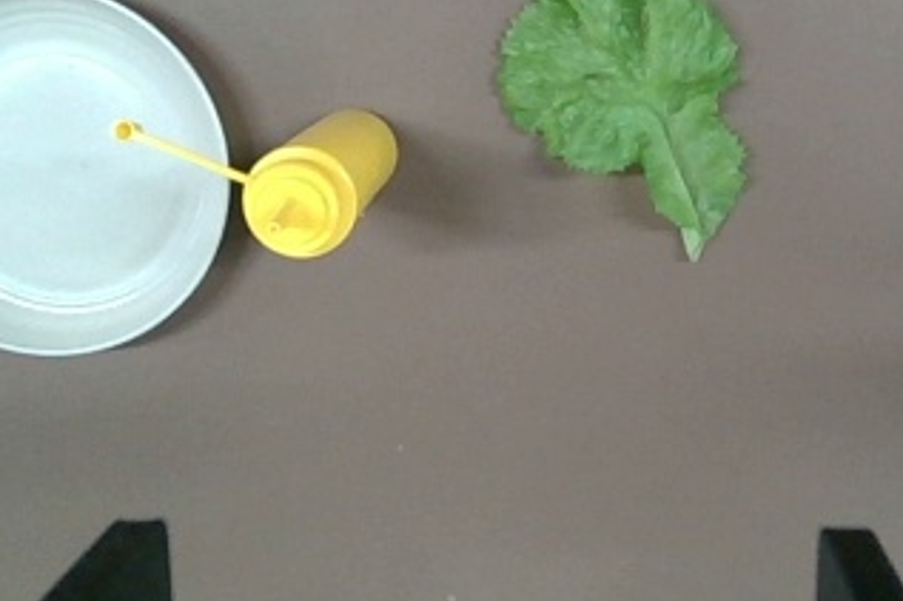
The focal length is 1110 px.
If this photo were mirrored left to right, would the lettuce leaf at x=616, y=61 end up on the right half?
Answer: no
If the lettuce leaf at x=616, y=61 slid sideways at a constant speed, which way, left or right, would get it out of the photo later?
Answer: left
